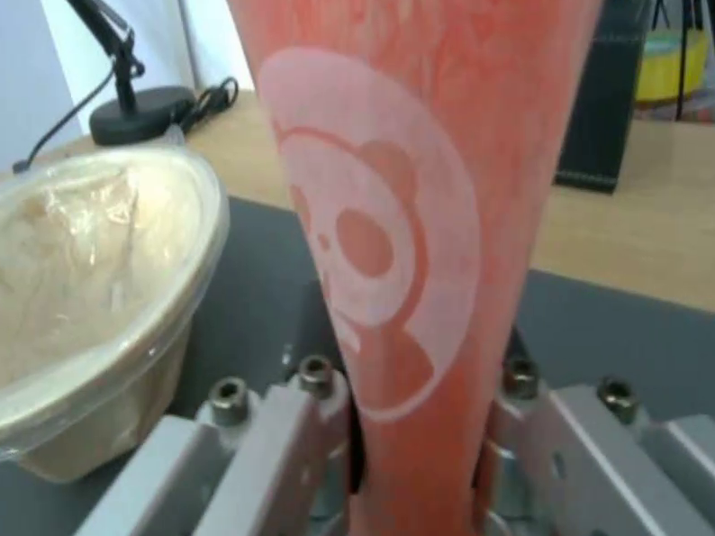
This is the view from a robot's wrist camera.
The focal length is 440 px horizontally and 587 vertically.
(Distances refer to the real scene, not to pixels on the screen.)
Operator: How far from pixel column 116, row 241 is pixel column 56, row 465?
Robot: A straight line from pixel column 56, row 465 to pixel column 116, row 241 would be 12.2 cm long.
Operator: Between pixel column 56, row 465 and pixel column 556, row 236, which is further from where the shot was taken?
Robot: Of pixel column 556, row 236 and pixel column 56, row 465, the one farther from the camera is pixel column 556, row 236.
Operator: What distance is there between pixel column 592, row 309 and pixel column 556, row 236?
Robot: distance from pixel column 592, row 309 to pixel column 556, row 236 is roughly 6.6 cm
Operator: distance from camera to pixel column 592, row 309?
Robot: The z-distance from the camera to pixel column 592, row 309 is 23.9 cm.
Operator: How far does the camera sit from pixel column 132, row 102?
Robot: From where the picture was taken, pixel column 132, row 102 is about 57.9 cm away.
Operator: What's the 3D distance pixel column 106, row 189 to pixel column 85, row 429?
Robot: The actual distance between pixel column 106, row 189 and pixel column 85, row 429 is close to 14.8 cm.
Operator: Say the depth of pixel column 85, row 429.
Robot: Pixel column 85, row 429 is at a depth of 16.6 cm.
